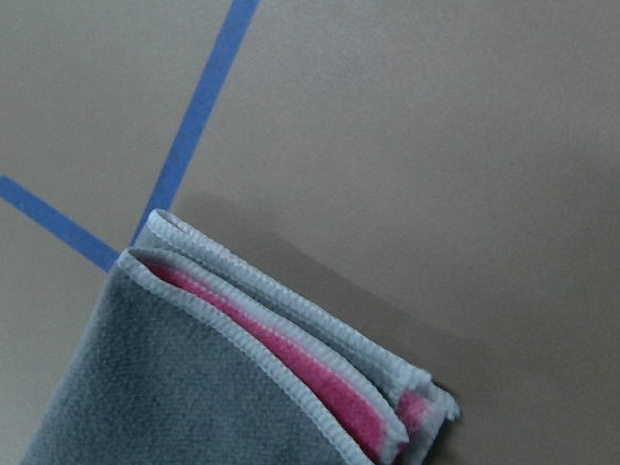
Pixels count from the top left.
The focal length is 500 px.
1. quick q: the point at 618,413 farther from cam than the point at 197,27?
No.
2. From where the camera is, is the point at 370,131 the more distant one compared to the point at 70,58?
No.
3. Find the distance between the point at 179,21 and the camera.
7.5 inches.
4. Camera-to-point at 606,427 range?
5.4 inches.
